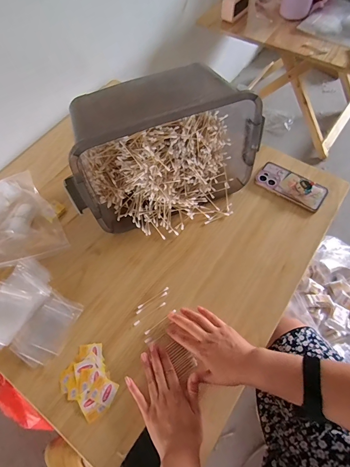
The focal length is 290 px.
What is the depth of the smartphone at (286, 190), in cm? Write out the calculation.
Opposite edges: (259, 170), (322, 201)
Physical size across the line of sight: about 17.2 cm
Size in pixels = sqrt((322 - 259)^2 + (201 - 170)^2) = 70 px
Depth = focal length * physical size / size in pixels = 290 * 17.2 / 70 = 71.3 cm
